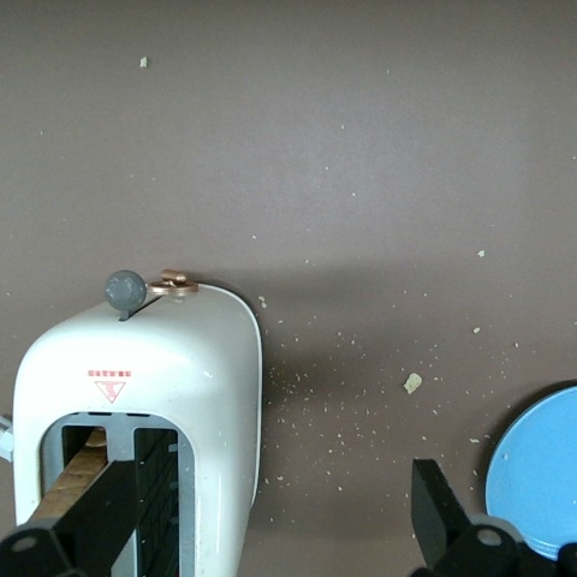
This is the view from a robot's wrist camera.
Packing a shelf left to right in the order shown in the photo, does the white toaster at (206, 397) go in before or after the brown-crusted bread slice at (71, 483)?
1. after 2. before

1

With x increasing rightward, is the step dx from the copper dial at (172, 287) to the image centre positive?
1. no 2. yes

2

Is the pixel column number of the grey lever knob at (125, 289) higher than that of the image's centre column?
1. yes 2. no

2

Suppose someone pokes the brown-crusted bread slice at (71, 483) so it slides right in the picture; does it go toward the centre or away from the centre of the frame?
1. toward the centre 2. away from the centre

1

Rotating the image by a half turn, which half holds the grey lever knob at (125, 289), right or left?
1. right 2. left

1

